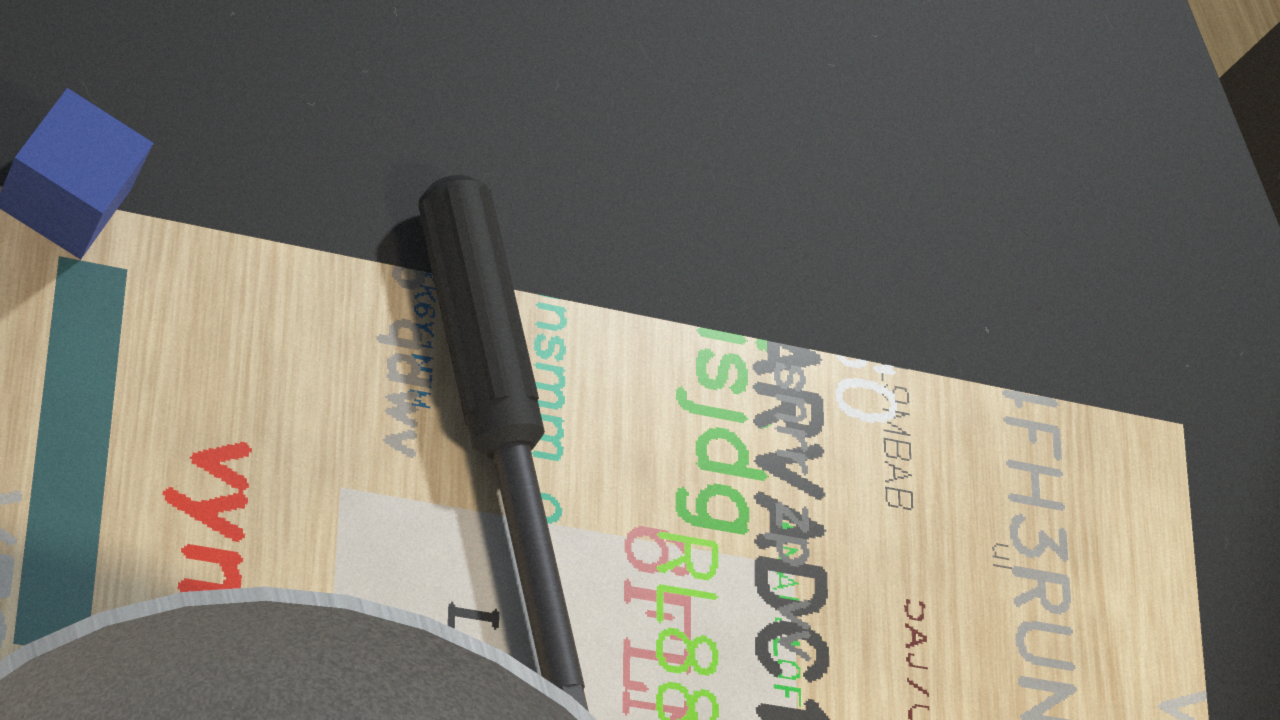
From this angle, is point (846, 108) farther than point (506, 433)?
Yes

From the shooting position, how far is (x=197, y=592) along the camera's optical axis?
56.4cm

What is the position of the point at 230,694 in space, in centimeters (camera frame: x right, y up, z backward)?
(-8.4, -6.9, -59.2)

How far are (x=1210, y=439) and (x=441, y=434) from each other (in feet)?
0.73

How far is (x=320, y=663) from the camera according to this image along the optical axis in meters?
0.59

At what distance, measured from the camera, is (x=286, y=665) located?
0.59 m

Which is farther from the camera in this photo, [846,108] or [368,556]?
[846,108]

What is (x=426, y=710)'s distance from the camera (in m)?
0.60

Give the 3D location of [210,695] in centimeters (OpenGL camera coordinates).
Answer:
(-8.8, -6.9, -59.1)

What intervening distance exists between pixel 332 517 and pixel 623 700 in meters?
0.08

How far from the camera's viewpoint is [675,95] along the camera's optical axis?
75.8 centimetres

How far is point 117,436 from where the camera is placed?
65.4cm

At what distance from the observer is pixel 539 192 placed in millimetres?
728

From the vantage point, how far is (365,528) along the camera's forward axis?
0.67m

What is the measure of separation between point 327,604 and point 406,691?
3.3 cm

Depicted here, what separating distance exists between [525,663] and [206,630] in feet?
0.37

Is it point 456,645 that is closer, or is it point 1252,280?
point 456,645
